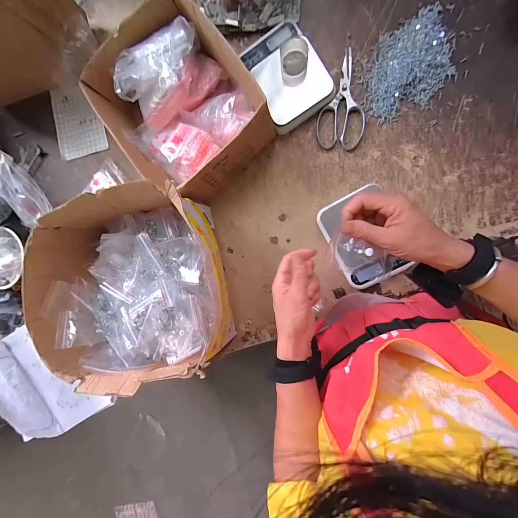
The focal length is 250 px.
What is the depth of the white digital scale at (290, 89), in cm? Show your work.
Edges: (262, 35), (311, 116)
Real size across the view ≈ 20.2 cm
Size in the image = √((311 - 262)² + (116 - 35)²) = 95 px
Distance from the camera = focal length × real size / size in the image = 250 × 20.2 / 95 = 53.2 cm
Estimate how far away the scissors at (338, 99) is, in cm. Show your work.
Edges: (351, 52), (315, 136)
Real size across the view ≈ 19.1 cm
Size in the image = √((351 - 315)² + (136 - 52)²) = 91 px
Distance from the camera = focal length × real size / size in the image = 250 × 19.1 / 91 = 52.5 cm
